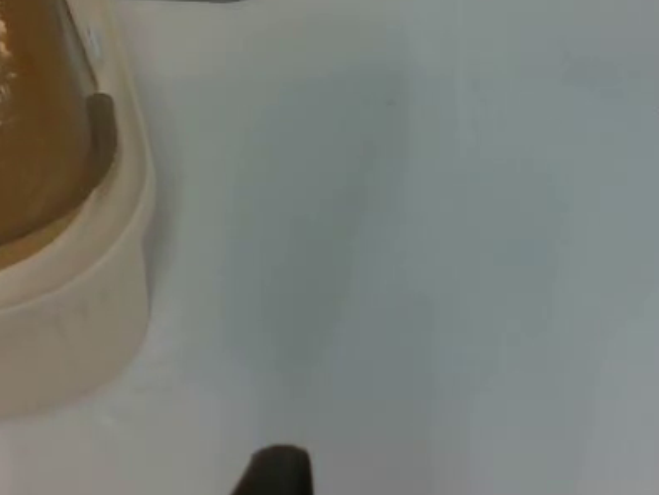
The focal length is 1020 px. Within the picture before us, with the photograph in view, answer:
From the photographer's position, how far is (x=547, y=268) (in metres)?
0.59

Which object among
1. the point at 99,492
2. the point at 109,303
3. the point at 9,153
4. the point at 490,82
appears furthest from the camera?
the point at 490,82

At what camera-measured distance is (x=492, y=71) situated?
667mm

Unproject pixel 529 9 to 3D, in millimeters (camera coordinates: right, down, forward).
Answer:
(137, -164, 698)

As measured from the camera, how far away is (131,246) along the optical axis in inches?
17.44

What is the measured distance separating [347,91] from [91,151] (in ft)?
0.80

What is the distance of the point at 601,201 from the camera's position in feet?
2.01

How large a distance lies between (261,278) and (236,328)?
0.04 metres

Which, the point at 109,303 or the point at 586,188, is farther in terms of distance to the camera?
the point at 586,188

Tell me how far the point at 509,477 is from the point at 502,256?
0.435 ft

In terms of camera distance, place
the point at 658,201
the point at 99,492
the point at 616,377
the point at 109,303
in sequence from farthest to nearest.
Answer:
the point at 658,201 > the point at 616,377 > the point at 99,492 > the point at 109,303

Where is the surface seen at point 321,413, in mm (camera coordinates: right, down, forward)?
(-4, 88, 537)

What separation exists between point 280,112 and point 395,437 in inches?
8.92

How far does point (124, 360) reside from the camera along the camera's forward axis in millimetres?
539

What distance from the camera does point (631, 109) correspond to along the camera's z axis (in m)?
0.65

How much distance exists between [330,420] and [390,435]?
3.2 centimetres

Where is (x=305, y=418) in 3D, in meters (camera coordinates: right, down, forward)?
(-0.013, 0.090, 0.535)

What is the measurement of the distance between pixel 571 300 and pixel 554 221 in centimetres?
5.3

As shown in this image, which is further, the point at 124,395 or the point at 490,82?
the point at 490,82

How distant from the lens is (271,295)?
0.57 metres

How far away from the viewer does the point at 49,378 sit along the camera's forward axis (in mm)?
500

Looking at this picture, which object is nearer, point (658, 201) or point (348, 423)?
point (348, 423)

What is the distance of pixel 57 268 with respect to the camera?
424 mm
